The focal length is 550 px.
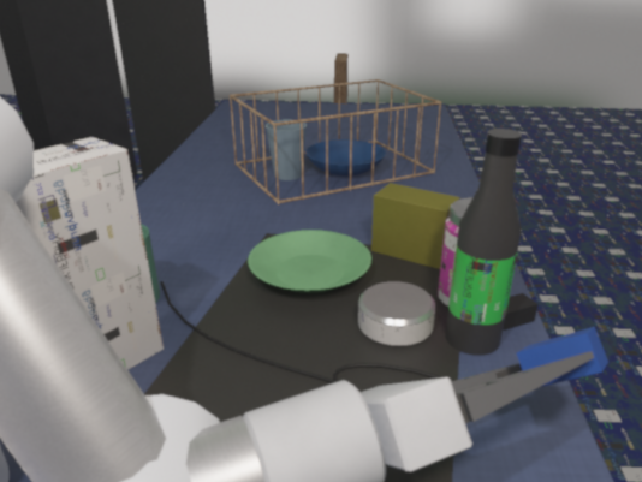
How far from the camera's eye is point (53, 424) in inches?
11.47

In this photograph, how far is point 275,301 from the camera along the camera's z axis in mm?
676

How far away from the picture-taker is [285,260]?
29.82 inches

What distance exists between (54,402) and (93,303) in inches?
9.19

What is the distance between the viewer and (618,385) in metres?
1.679

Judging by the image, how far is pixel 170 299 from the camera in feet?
2.240

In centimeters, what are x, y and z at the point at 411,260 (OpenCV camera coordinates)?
(12.5, 2.6, 75.7)

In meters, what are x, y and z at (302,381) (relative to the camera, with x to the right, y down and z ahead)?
(-0.018, 0.140, 0.547)

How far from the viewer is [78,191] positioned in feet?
1.551

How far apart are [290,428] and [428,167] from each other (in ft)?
2.685

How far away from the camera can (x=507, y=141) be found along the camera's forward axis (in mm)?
488

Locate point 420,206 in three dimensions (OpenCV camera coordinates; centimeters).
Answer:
(12.9, -4.5, 71.7)

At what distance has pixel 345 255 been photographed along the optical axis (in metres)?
0.756

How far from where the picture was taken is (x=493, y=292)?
543 mm

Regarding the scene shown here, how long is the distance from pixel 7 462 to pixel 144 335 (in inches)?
6.25

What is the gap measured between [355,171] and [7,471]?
722 mm

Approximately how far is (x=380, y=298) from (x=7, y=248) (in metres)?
0.396
